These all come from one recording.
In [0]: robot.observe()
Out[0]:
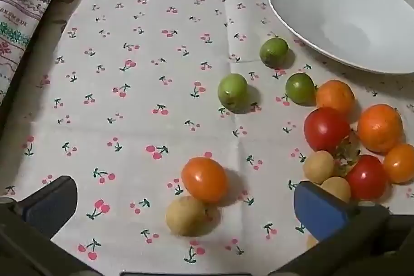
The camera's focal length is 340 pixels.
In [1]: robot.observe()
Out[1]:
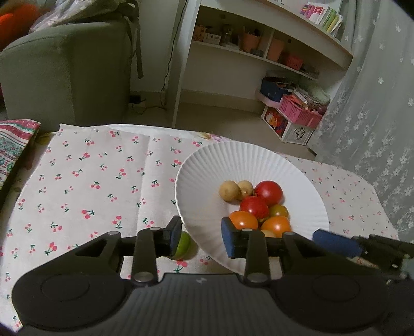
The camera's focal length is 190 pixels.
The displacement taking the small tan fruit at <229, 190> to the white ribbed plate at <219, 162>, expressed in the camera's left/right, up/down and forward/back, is 9 millimetres left, 37 millimetres up and 36 millimetres forward.
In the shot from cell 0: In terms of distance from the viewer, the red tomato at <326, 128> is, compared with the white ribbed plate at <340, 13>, closer.
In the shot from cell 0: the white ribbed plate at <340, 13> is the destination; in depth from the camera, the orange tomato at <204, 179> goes farther
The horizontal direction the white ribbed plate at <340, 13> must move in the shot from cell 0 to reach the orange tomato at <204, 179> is left.
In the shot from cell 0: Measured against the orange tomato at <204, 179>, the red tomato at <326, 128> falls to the right in the image.
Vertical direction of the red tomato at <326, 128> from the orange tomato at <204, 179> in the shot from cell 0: up
